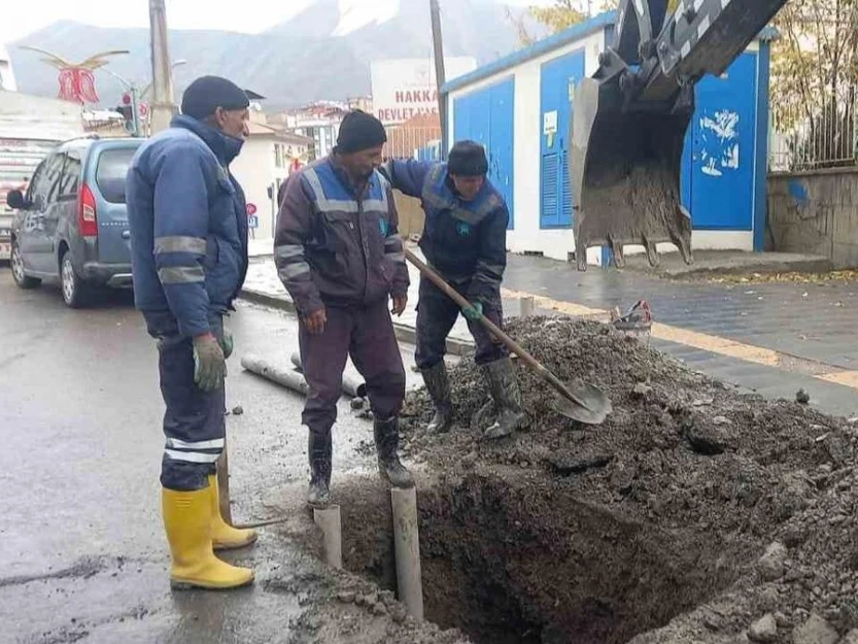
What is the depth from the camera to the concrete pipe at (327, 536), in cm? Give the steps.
Edges: (331, 503), (337, 568)
True size parallel to the image plane ≈ 27.7 cm
Size in the image = sqrt((337 - 331)^2 + (568 - 503)^2) = 65 px
Focal length ≈ 970 px
Distance from the camera = focal length * true size / size in the image = 970 * 27.7 / 65 = 413.4 cm
